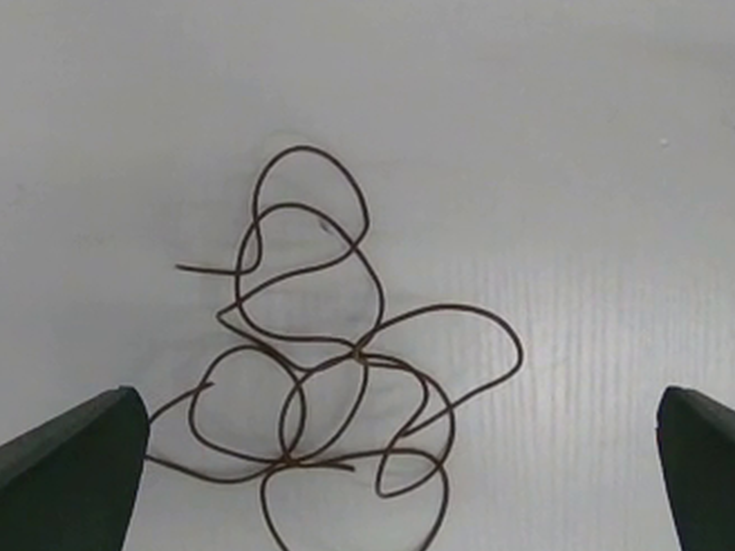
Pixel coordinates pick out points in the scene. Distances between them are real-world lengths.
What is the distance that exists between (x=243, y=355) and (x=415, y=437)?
72mm

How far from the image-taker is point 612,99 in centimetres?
33.7

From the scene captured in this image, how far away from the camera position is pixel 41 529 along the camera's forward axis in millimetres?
109

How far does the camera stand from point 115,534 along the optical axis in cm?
13.6

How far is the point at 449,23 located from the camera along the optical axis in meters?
0.337

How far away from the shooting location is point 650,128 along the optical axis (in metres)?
0.336

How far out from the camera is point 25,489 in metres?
0.105

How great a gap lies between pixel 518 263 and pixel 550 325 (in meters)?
0.027

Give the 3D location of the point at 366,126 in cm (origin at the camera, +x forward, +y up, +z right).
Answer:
(33.4, 5.6, 0.0)

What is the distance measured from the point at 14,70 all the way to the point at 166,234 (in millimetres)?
83

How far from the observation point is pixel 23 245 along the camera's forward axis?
1.083 feet

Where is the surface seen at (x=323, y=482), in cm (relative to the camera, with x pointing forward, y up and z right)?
(32.8, -7.8, -1.6)

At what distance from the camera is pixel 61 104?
333 millimetres

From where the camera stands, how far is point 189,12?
335 millimetres

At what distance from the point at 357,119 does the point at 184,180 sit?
0.068 m

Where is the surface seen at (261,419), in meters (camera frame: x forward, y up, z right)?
(0.329, -0.054, -0.039)

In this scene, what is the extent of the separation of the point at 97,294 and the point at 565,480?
18.9 cm

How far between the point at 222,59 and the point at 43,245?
96 mm
